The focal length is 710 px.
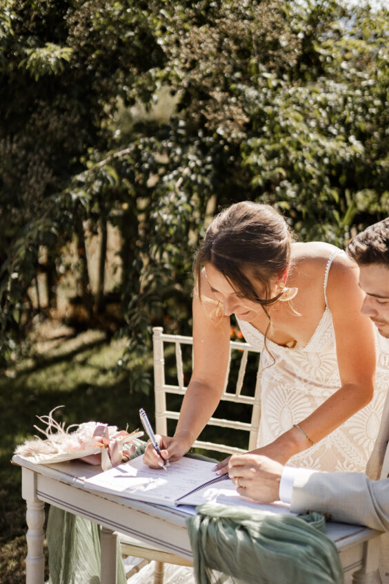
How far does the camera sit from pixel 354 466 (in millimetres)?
2365

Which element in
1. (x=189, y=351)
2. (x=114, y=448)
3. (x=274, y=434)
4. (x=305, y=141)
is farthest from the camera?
(x=189, y=351)

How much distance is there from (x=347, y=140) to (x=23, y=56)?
2.15m

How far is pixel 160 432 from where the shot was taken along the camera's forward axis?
283 centimetres

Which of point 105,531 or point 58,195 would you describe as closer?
point 105,531

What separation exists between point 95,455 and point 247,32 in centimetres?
337

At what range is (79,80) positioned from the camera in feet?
16.2

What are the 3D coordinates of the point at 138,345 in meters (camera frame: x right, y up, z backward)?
(-0.33, -0.32, -4.24)

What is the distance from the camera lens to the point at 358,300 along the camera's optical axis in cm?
215

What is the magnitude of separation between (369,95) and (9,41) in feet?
7.56

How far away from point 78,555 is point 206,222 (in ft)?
8.67

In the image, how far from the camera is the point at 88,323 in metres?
6.86

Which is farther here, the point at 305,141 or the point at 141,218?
the point at 141,218

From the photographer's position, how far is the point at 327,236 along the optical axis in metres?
4.06

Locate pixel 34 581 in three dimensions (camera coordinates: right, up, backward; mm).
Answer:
(-460, -832, -2039)

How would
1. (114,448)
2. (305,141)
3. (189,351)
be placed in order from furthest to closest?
1. (189,351)
2. (305,141)
3. (114,448)

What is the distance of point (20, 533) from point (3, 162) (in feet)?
8.55

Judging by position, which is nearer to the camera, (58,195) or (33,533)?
(33,533)

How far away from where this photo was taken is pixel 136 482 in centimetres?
181

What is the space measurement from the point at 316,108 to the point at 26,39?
6.22ft

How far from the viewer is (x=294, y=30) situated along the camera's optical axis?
15.4 ft

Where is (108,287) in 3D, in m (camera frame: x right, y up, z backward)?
(-0.84, 0.05, -6.96)

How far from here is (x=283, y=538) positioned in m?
1.44
